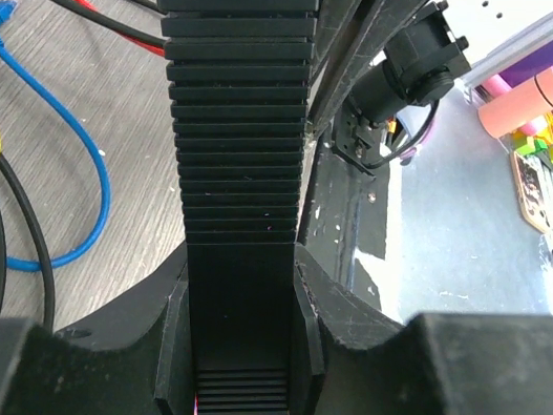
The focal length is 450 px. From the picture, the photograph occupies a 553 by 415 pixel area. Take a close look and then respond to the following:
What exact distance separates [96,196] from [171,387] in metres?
0.267

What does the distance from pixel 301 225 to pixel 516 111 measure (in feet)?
1.839

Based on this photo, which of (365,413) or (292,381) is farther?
(292,381)

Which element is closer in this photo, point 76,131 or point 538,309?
point 76,131

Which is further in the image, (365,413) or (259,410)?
(259,410)

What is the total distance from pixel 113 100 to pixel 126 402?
13.58 inches

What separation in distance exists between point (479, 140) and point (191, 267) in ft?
2.626

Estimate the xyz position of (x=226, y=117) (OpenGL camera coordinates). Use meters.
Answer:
(-0.010, 0.017, -0.086)

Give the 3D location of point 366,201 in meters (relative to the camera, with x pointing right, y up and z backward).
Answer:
(0.102, 0.007, -0.521)

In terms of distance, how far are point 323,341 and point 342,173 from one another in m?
0.453

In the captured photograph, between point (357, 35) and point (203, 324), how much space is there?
0.456 ft

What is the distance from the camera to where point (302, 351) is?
90mm

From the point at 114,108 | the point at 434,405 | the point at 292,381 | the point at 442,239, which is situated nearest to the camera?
the point at 434,405

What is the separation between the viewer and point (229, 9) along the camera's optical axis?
7.7cm

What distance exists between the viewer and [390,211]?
1.787 feet

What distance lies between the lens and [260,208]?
9.5 cm

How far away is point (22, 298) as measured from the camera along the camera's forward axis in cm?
26.7

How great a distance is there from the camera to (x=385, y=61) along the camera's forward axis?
53.6 cm

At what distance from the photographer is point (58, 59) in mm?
343

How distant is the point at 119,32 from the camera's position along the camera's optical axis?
0.358 meters

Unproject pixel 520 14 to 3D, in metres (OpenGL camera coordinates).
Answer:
(0.242, 0.192, -0.454)

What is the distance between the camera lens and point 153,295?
0.304 ft

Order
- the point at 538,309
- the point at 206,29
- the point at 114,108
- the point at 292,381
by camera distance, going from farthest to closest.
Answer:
the point at 538,309 > the point at 114,108 > the point at 292,381 > the point at 206,29
